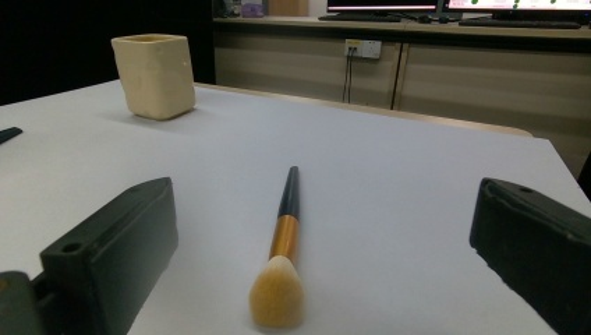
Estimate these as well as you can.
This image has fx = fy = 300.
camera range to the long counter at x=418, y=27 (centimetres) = 125.7
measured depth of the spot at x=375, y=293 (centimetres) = 18.1
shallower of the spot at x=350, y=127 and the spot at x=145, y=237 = spot at x=145, y=237
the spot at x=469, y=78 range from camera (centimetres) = 133.6
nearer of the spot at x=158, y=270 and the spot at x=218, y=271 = spot at x=158, y=270
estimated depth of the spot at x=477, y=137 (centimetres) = 39.2
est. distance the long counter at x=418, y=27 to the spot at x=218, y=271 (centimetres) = 136.8
